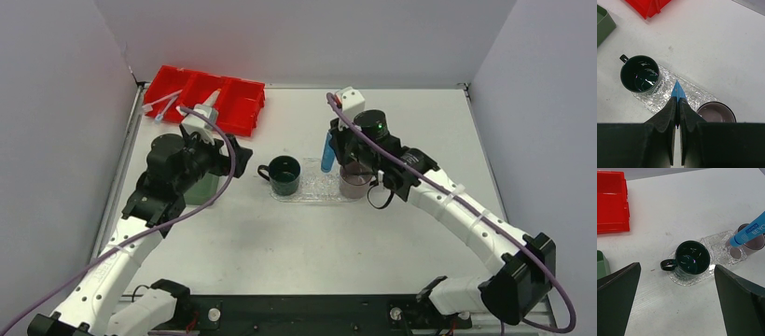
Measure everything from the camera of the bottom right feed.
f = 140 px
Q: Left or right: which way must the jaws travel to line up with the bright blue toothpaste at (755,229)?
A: right
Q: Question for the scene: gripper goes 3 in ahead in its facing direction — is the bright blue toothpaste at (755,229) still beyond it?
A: yes
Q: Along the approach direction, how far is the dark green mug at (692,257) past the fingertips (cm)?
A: roughly 16.5 cm
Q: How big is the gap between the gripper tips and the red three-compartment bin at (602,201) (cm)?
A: roughly 43.3 cm
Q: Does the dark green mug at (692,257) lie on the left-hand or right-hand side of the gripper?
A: right
